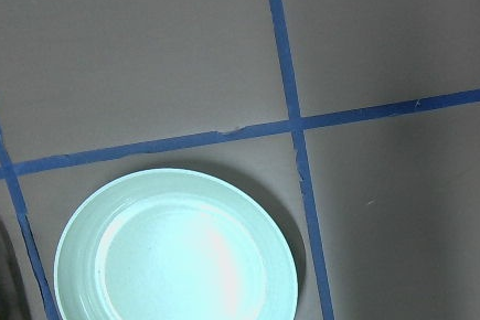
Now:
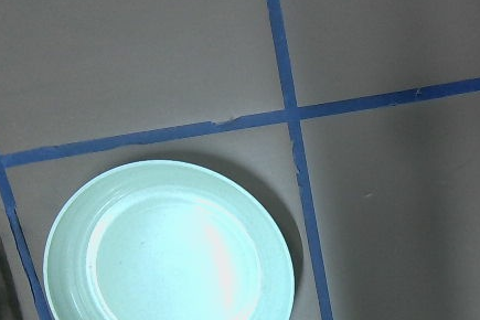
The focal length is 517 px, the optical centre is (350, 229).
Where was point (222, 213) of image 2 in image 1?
[227, 220]
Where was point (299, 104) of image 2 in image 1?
[303, 114]
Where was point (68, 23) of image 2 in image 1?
[80, 37]
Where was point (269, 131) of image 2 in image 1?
[274, 141]
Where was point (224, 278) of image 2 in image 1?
[229, 283]
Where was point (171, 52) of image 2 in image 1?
[179, 64]
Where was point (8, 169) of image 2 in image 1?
[20, 177]
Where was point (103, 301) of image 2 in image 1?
[111, 306]
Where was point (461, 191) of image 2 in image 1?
[460, 199]
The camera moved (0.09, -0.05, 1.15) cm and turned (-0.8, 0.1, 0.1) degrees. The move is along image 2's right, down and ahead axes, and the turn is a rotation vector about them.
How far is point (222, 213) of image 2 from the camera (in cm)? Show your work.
Match in image 1: (227, 220)
Lens distortion: small
Without the rotation = (227, 220) rotated by (0.8, -0.1, -0.1) degrees = (226, 213)
Shift in x = 226 - 222 = 4 px, too small to triangulate
Depth by eye ≈ 41.0 cm
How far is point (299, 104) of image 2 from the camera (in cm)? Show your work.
Match in image 1: (303, 114)
Lens distortion: small
Without the rotation = (303, 114) rotated by (0.8, -0.1, -0.1) degrees = (302, 106)
Shift in x = 302 - 299 = 3 px, too small to triangulate
Depth by eye ≈ 39.7 cm
